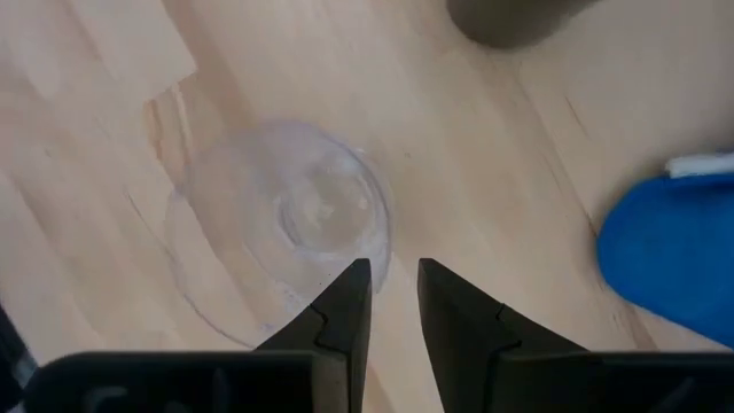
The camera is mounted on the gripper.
Should the TCP slide left or right to align with the blue cloth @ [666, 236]? Reply in plain English.
Easy: right.
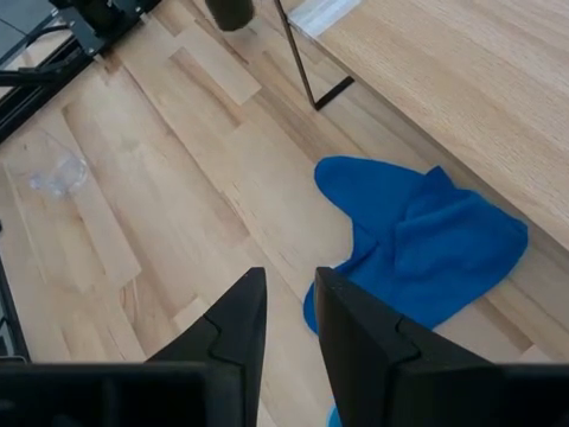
Should the TCP slide left or right to align with the blue cloth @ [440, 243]? Reply in plain English.
Easy: right.
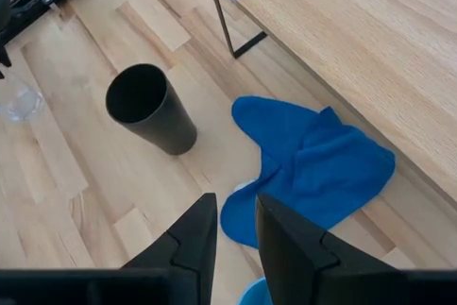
Should the TCP slide left or right to align with the blue cloth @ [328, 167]? Reply in plain English.
Easy: right.
